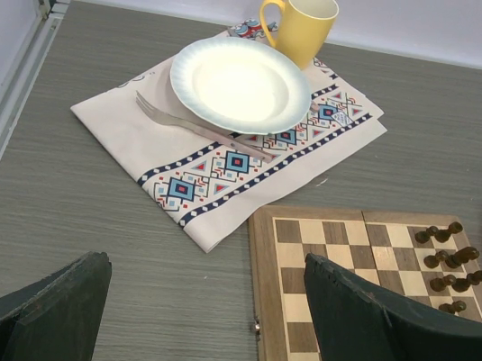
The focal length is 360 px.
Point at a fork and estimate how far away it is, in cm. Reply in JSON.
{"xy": [164, 119], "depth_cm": 49.2}
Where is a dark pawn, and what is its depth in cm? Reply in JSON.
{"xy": [442, 236], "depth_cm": 43.9}
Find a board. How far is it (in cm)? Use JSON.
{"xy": [372, 243], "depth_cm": 42.9}
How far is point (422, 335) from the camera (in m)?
0.067
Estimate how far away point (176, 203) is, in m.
0.424
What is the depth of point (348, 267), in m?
0.408
